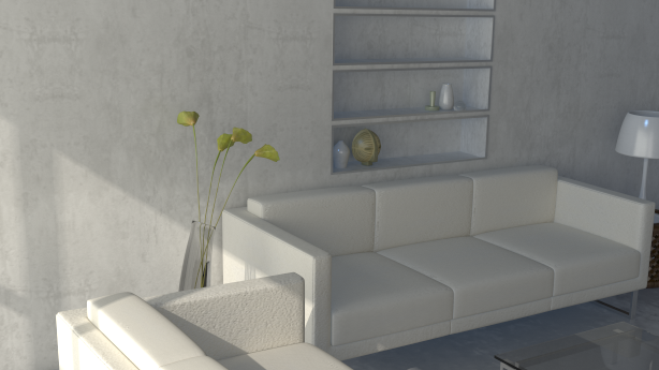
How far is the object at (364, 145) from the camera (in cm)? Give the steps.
Edge pixels: (365, 128), (365, 165)
Physical size ≈ 18.1 cm
Apparent size = 165 − 128 = 37 px
Focal length ≈ 950 px
Depth = focal length × physical size ÷ apparent size = 950 × 18.1 ÷ 37 = 464.7 cm
